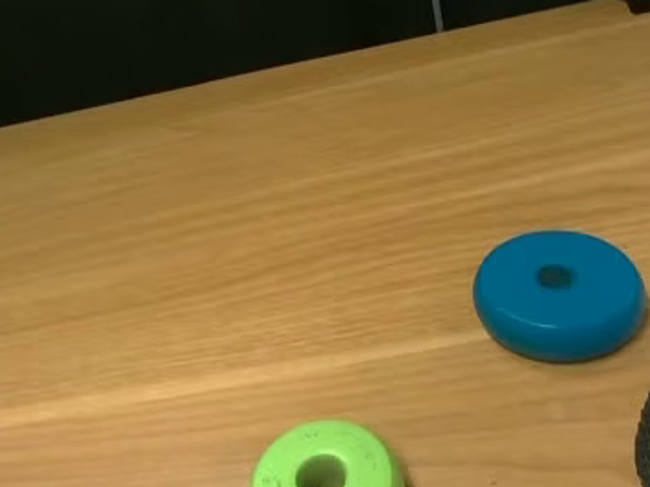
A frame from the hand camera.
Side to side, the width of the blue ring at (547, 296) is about 0.06 meters.
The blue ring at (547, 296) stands 0.02 meters high.
